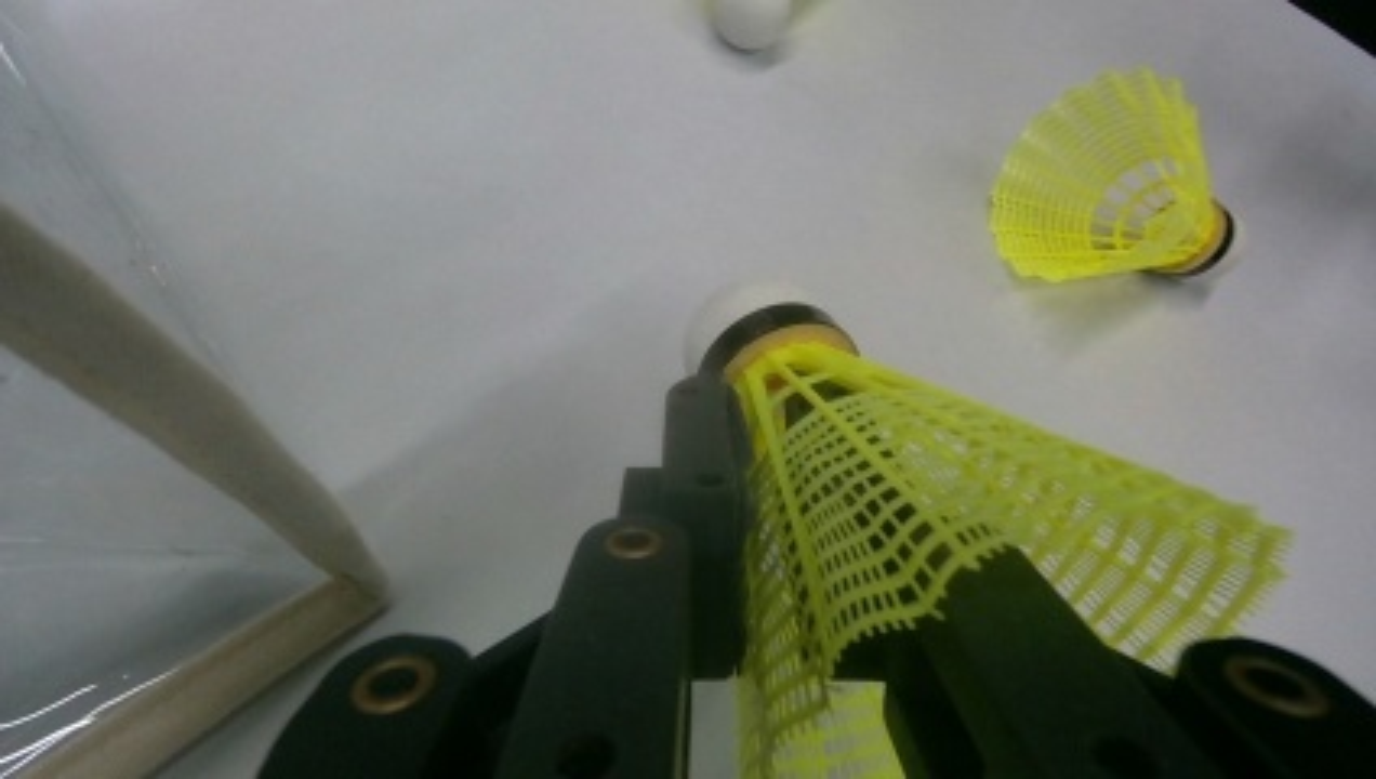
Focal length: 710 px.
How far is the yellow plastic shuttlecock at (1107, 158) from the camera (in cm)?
21.9
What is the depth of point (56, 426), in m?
0.136
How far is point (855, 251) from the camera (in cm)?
21.6
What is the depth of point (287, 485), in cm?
9.5
